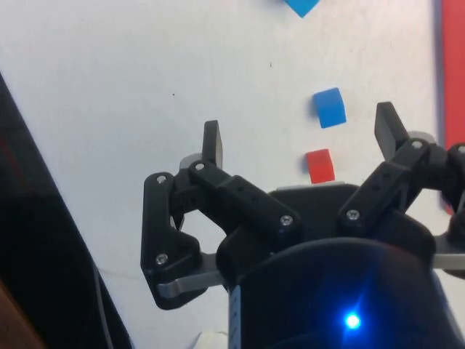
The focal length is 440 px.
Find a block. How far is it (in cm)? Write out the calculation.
Position in the image: (318, 161)
Edges: (308, 168), (332, 164)
Apparent span = √((332 − 308)² + (168 − 164)²) = 24 px
Real span ≈ 2.8 cm
Distance from the camera = focal length × real span / apparent span = 440 × 2.8 / 24 = 51.3 cm
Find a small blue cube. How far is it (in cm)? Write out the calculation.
Position in the image: (328, 102)
Edges: (325, 91), (335, 125)
Apparent span = √((335 − 325)² + (125 − 91)²) = 35 px
Real span ≈ 4.0 cm
Distance from the camera = focal length × real span / apparent span = 440 × 4.0 / 35 = 50.3 cm
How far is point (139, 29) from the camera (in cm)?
45.9
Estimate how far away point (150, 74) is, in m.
0.489
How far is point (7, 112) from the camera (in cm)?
133.1
